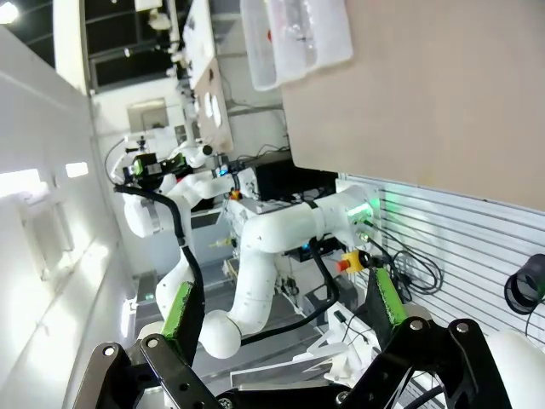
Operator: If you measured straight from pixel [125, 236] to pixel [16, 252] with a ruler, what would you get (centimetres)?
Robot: 300.0 centimetres
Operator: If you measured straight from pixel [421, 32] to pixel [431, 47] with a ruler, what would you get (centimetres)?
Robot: 3.4 centimetres
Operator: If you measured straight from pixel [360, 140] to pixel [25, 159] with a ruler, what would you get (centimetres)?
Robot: 349.5 centimetres
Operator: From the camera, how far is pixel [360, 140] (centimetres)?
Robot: 68.7 centimetres
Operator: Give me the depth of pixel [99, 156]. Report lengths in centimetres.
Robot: 470.1 centimetres
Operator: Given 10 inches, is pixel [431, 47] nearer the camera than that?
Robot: no
